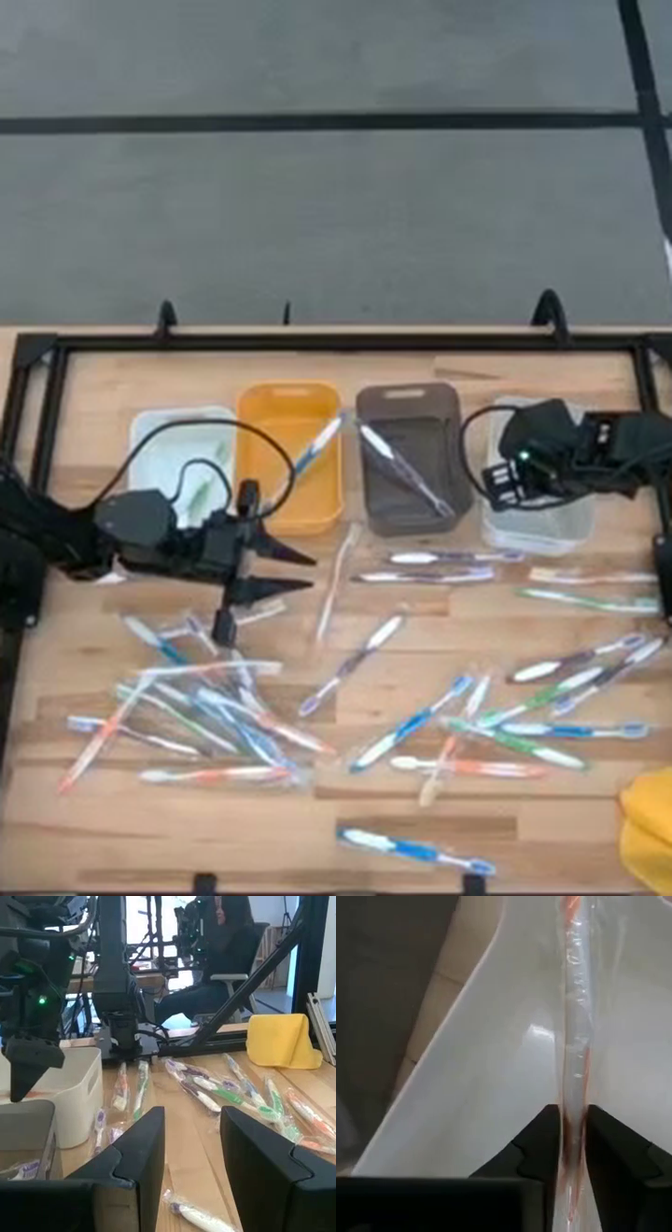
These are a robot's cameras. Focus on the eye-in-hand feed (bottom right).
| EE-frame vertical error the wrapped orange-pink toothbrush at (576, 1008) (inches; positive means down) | -1 |
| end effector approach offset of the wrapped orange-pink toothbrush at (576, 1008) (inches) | 2 |
